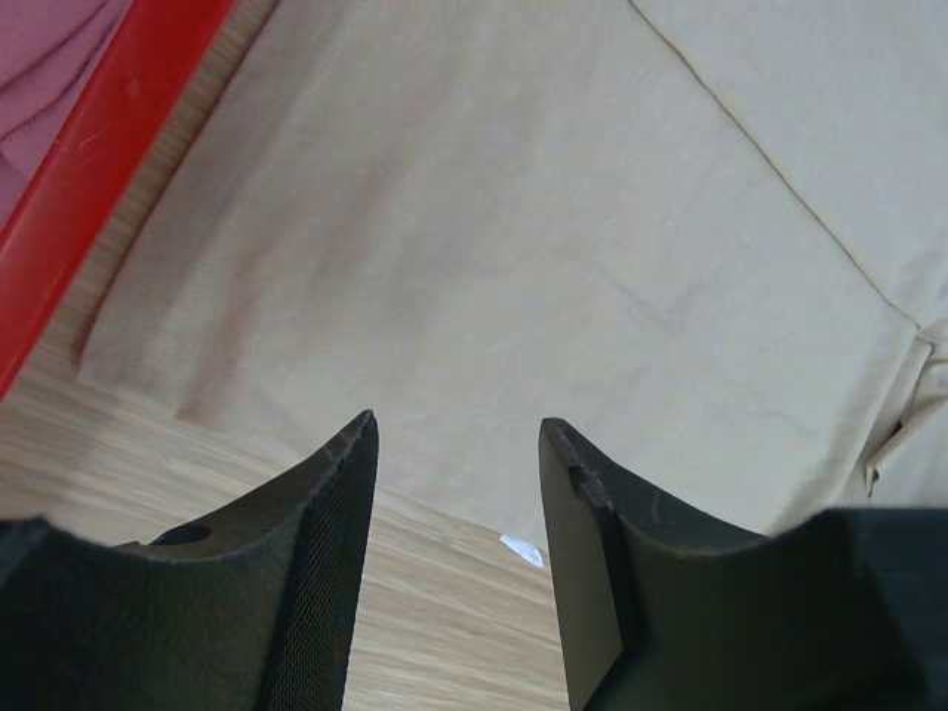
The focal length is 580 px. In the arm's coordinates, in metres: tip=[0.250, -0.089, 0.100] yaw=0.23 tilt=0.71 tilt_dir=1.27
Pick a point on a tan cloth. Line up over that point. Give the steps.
Tan cloth: at (471, 221)
Where the gripper would land: (374, 347)
Gap right in the picture ≈ 0.040 m
Gap up in the picture ≈ 0.048 m
Picture right, in the arm's axes = (cos(yaw), sin(yaw)) = (cos(0.23), sin(0.23)) = (0.974, 0.228)
Picture up, in the arm's axes = (-sin(yaw), cos(yaw)) = (-0.228, 0.974)
Move = gap right · picture right + gap up · picture up = 0.040 · (0.974, 0.228) + 0.048 · (-0.228, 0.974) = (0.028, 0.056) m
Goal = tip + move = (0.250, -0.089) + (0.028, 0.056) = (0.278, -0.033) m
Distance to move = √(0.028² + 0.056²) = 0.063 m
Lined up to begin with (within 0.02 m)? 0.063 ≥ 0.02, so no
